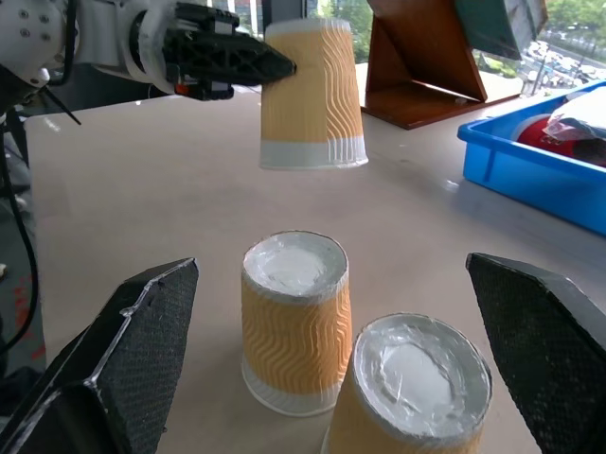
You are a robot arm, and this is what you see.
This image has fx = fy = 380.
camera range to the surface at column 164, row 389: 76 mm
distance from camera to the surface at column 127, row 412: 62 mm
the surface at column 156, row 158 range from camera: 487 mm
line length the surface at column 127, row 412 to the surface at column 156, row 158: 468 mm
range delta the surface at column 226, row 93 minus the surface at column 217, row 408: 75 mm
viewer distance to the surface at column 343, row 309: 189 mm
viewer distance to the surface at column 350, row 47: 254 mm
3D distance between the surface at column 343, row 309 and the surface at column 350, row 47: 176 mm
